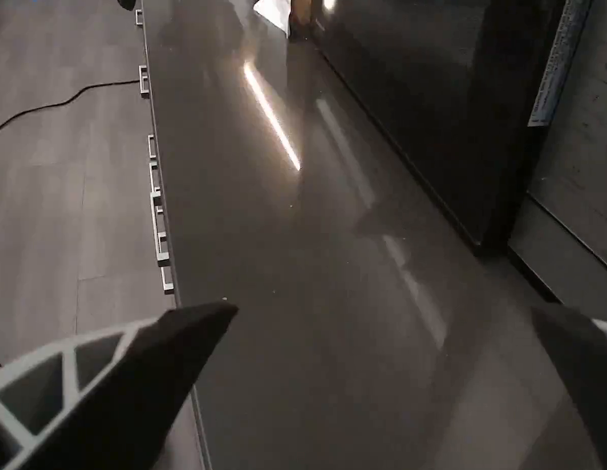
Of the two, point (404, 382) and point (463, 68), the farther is point (463, 68).
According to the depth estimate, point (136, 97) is 91.6 in from the camera.
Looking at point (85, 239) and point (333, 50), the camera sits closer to point (333, 50).
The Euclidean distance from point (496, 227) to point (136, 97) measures 91.0 in.
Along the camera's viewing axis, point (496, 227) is 11.8 in out.
